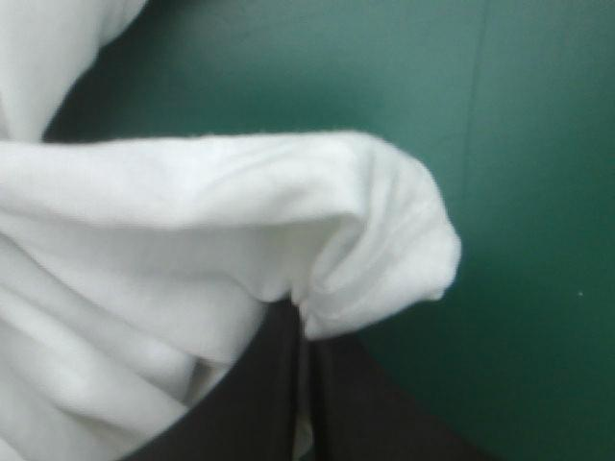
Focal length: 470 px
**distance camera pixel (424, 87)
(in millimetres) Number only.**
105

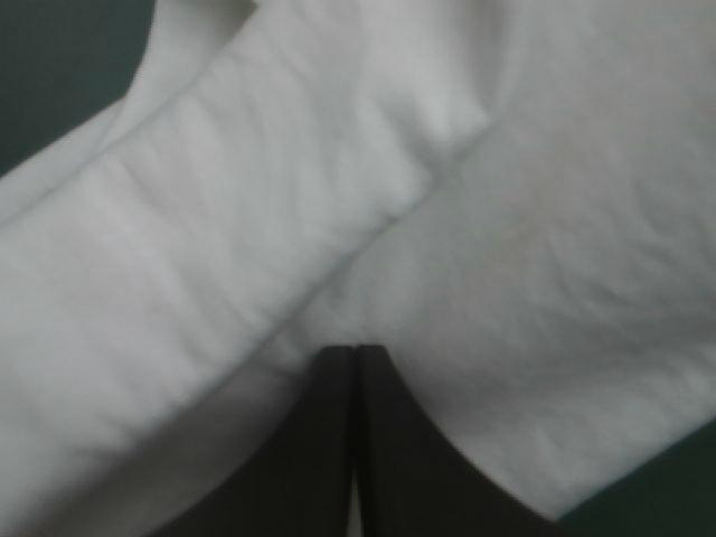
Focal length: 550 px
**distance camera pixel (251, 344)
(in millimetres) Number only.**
101

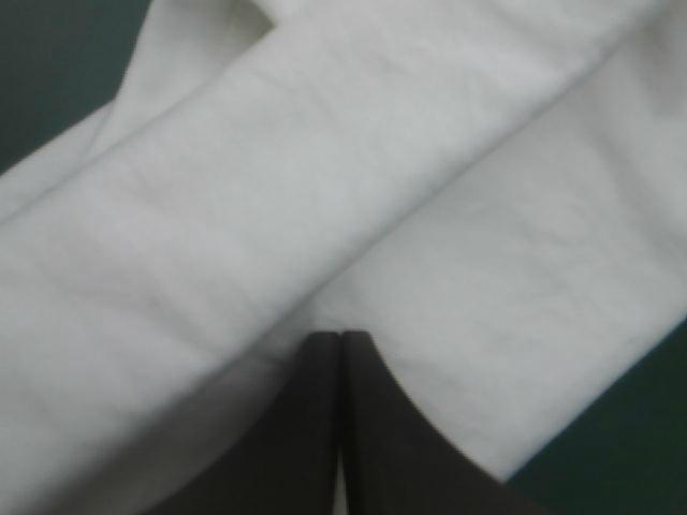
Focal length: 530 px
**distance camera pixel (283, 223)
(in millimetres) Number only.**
96

